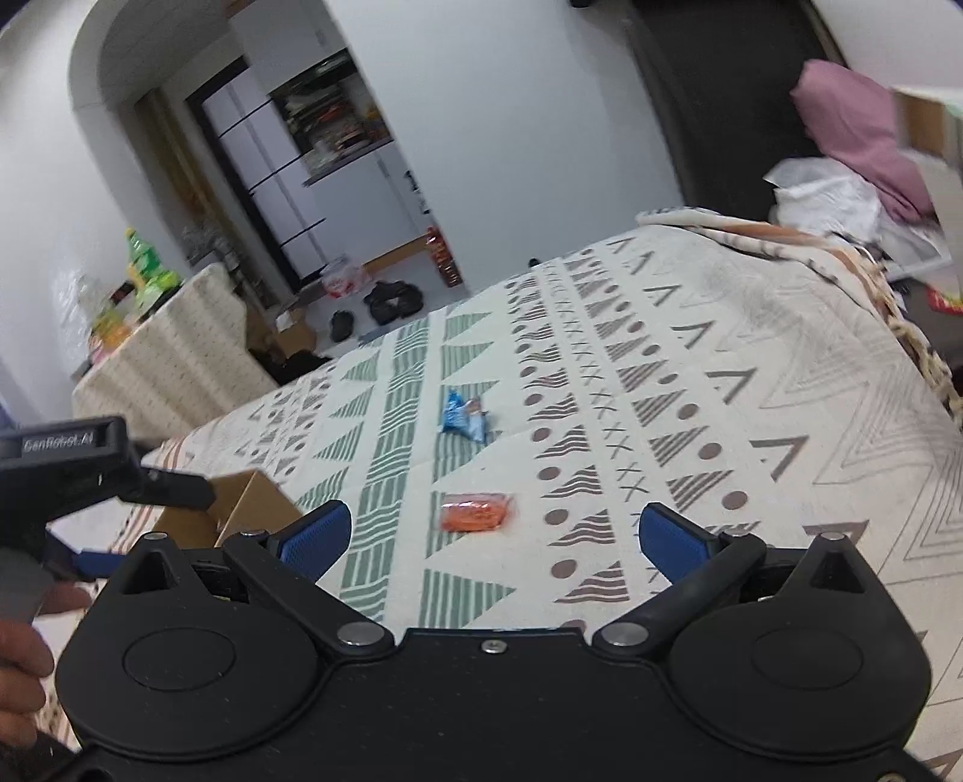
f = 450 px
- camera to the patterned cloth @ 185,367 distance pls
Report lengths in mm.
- Around 879 millimeters.
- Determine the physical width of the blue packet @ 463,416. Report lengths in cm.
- Around 4.4 centimeters.
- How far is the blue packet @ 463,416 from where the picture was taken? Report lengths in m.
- Around 0.420 meters.
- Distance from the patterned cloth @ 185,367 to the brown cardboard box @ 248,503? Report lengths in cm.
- Around 77.6 centimeters.
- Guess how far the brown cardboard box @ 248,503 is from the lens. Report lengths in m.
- Around 0.327 meters.
